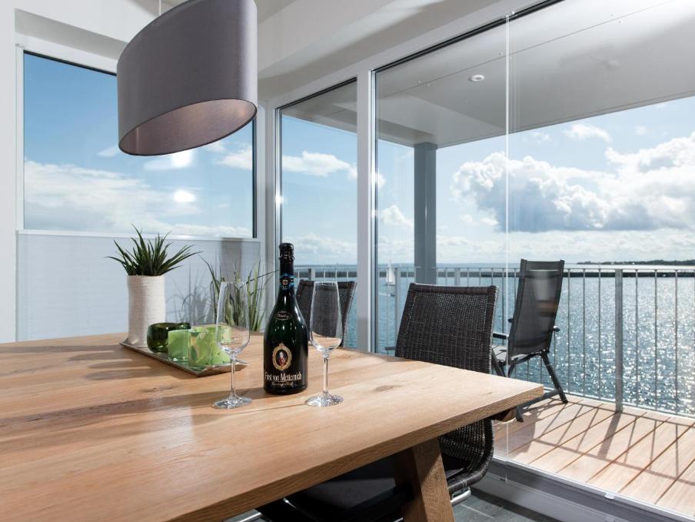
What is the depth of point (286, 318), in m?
1.187
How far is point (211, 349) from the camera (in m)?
1.432
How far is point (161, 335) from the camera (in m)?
1.690
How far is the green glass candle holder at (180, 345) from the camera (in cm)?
151.8
